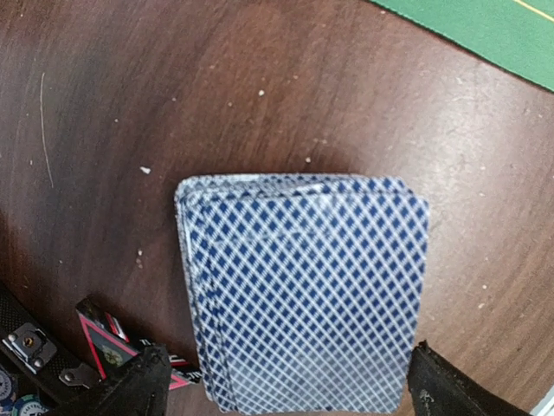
[request] Range to the spot at <318, 193> (cm)?
[reply] about 7 cm
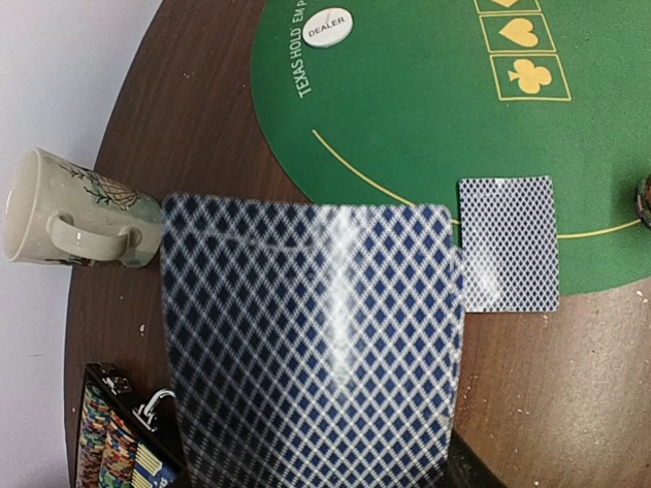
[request] Range to the spot at <272, 218> (cm)?
[reply] about 6 cm
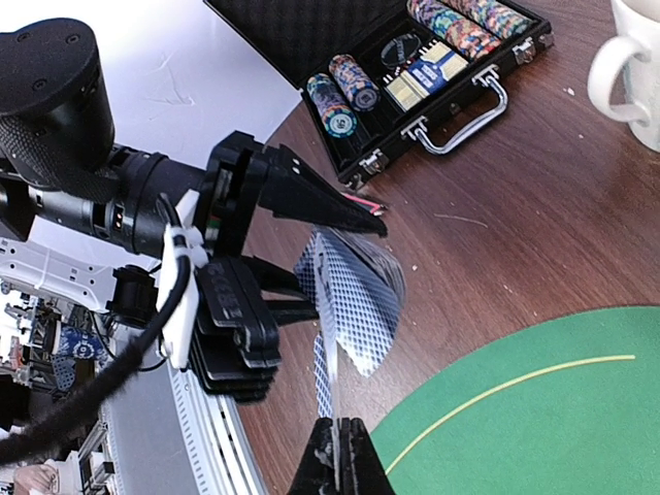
[request] Range to the spot at <536, 265> (cm)?
[reply] about 25 cm
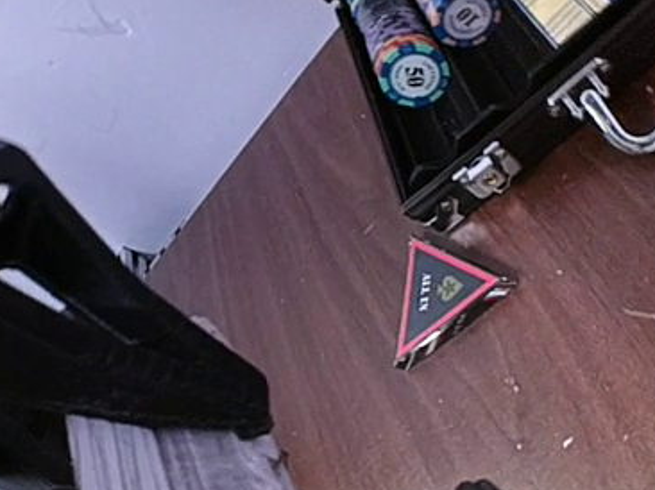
[request] Range to the spot at <260, 52> (cm)?
[reply] about 52 cm
